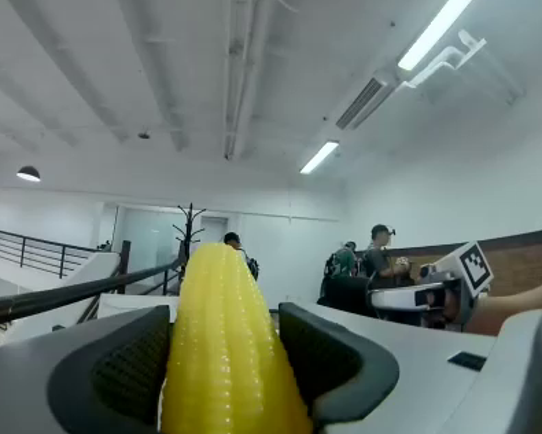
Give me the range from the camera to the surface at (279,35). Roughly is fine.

1.8 m

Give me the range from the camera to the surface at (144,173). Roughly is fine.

4.1 m

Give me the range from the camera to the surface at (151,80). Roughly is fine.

2.2 m

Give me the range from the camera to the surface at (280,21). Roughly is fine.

1.6 m

